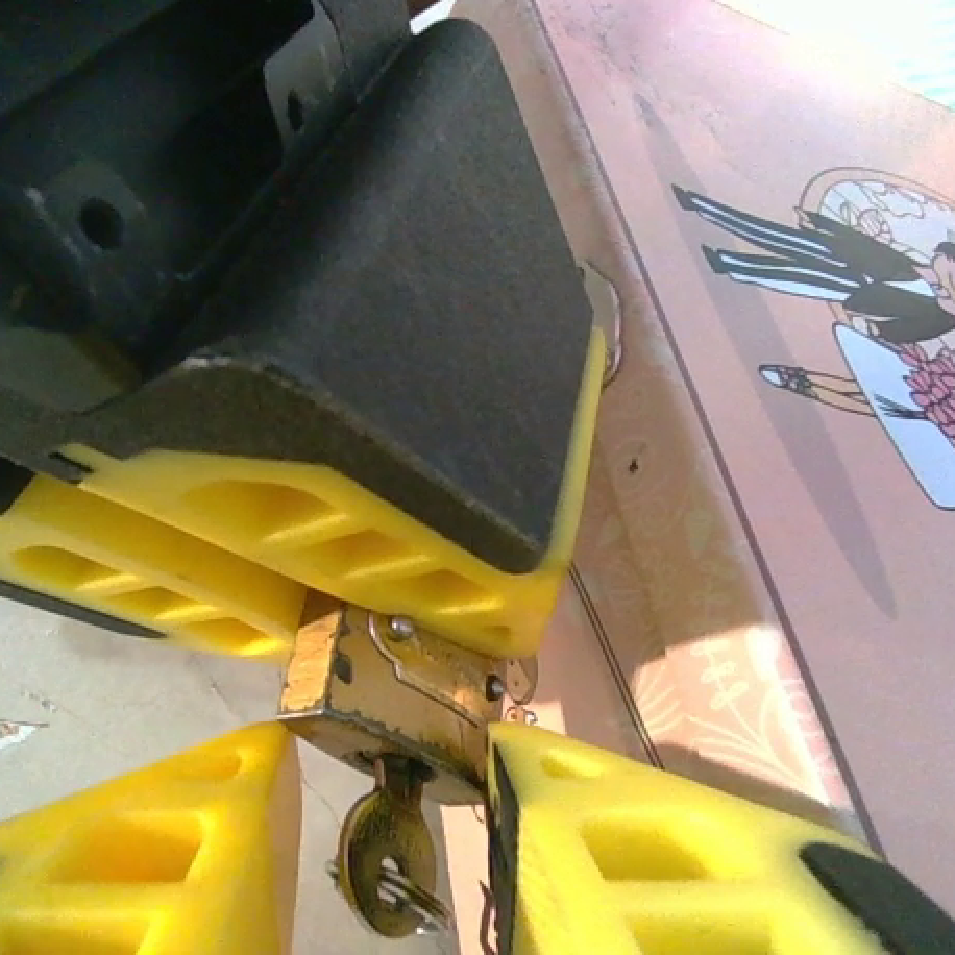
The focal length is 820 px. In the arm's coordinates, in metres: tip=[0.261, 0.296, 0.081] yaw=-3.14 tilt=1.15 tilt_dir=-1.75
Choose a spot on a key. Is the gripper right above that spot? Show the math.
Key: at (390, 862)
Where the gripper would land: (393, 766)
Offset right in the image: about 0.001 m
Offset up in the image: about -0.010 m
Image right, in the arm's axes = (cos(yaw), sin(yaw)) = (cos(-3.14), sin(-3.14)) = (-1.000, -0.002)
Image up, in the arm's axes = (-sin(yaw), cos(yaw)) = (0.002, -1.000)
Move = offset right * image right + offset up * image up = 0.001 * (-1.000, -0.002) + (-0.010) * (0.002, -1.000) = (-0.001, 0.010) m
Target = tip + move = (0.261, 0.296) + (-0.001, 0.010) = (0.260, 0.306) m
Distance to move = sqrt((-0.001)^2 + 0.010^2) = 0.010 m
Lined up (within 0.02 m)? 0.010 < 0.02, so yes
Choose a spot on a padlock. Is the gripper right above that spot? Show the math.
Padlock: at (401, 684)
Where the gripper would land: (393, 766)
Offset right in the image: about -0.002 m
Offset up in the image: about 0.006 m
Image right, in the arm's axes = (cos(yaw), sin(yaw)) = (cos(-3.14), sin(-3.14)) = (-1.000, -0.002)
Image up, in the arm's axes = (-sin(yaw), cos(yaw)) = (0.002, -1.000)
Move = offset right * image right + offset up * image up = -0.002 * (-1.000, -0.002) + 0.006 * (0.002, -1.000) = (0.002, -0.006) m
Target = tip + move = (0.261, 0.296) + (0.002, -0.006) = (0.263, 0.290) m
Distance to move = sqrt(0.002^2 + (-0.006)^2) = 0.006 m
Lined up (within 0.02 m)? 0.006 < 0.02, so yes
